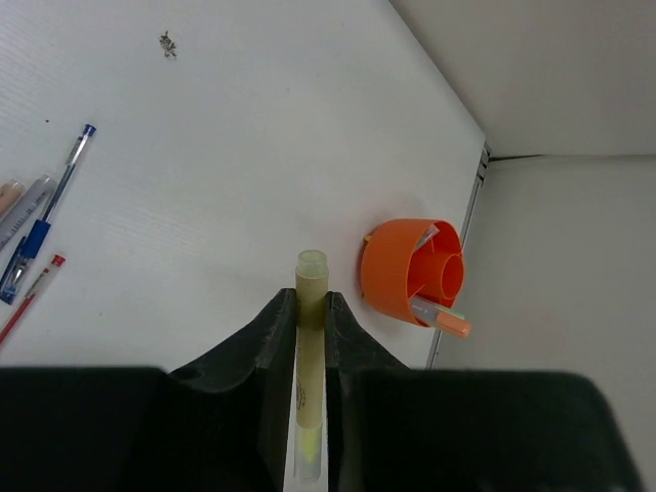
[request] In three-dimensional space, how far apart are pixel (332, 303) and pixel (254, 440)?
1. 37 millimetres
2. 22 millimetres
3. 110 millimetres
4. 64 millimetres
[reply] 4
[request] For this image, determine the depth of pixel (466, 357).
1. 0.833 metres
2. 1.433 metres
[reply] 1
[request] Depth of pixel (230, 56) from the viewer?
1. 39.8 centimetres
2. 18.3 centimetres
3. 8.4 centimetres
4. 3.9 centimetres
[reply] 1
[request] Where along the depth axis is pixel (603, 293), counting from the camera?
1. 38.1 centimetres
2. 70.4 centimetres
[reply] 2
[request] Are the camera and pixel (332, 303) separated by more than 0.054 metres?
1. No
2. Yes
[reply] 2
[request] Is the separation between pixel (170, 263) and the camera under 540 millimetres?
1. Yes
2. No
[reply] 1
